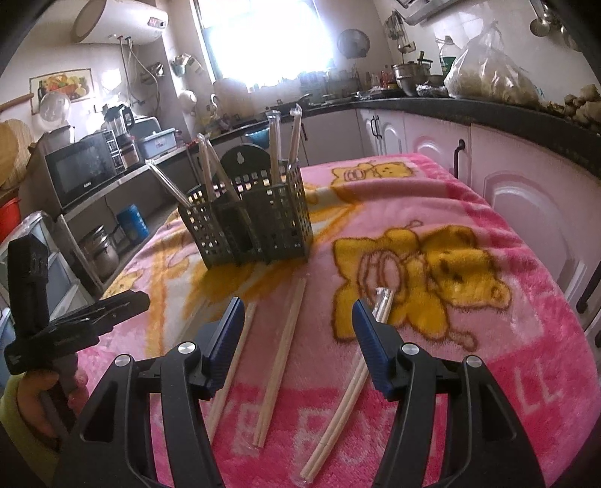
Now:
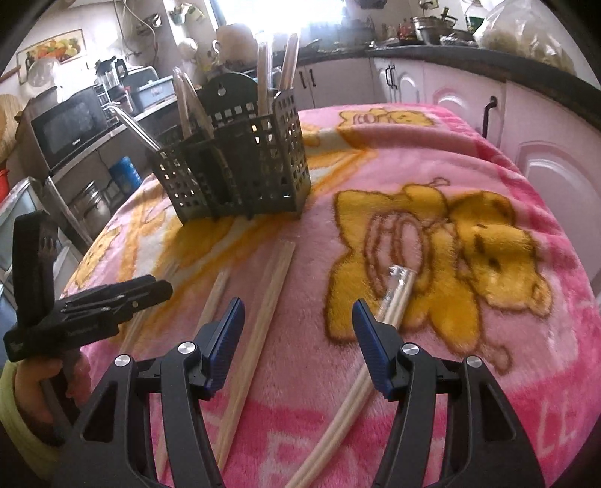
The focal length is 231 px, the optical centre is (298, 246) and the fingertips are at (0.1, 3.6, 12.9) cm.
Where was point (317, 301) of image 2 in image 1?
[326, 316]
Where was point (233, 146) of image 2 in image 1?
[254, 207]
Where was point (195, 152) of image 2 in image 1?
[222, 210]
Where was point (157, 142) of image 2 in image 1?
[187, 199]
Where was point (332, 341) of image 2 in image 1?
[340, 341]
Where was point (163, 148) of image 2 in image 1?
[194, 205]
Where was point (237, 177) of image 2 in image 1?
[258, 231]
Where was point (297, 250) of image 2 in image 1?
[308, 284]
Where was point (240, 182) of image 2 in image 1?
[260, 235]
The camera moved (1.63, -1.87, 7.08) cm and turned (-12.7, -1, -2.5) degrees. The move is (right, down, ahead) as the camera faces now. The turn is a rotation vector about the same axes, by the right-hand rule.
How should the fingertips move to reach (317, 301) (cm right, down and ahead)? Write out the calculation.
Same point in image 1: (326, 316)
Lens distortion: too large to triangulate
Estimated depth ≈ 16.5 cm
Right of the camera = (x − centre x) × depth / focal length = (317 − 298) × 16.5 / 231 = 1.4 cm
Down from the camera = (y − centre y) × depth / focal length = (301 − 246) × 16.5 / 231 = 3.9 cm
Offset = (right, down, depth) − fingertips = (1.4, 3.9, 16.5) − (0.1, 3.6, 12.9) = (1.3, 0.3, 3.6) cm
Between the fingers? no
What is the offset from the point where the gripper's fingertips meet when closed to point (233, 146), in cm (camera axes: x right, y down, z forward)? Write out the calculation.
Same point in image 1: (254, 207)
Lens distortion: too large to triangulate
Estimated depth ≈ 19.6 cm
Right of the camera ≈ -6.2 cm
Down from the camera ≈ -9.3 cm
Offset = (right, down, depth) − fingertips = (-6.2, -9.3, 19.6) − (0.1, 3.6, 12.9) = (-6.3, -12.9, 6.7) cm
Between the fingers? no
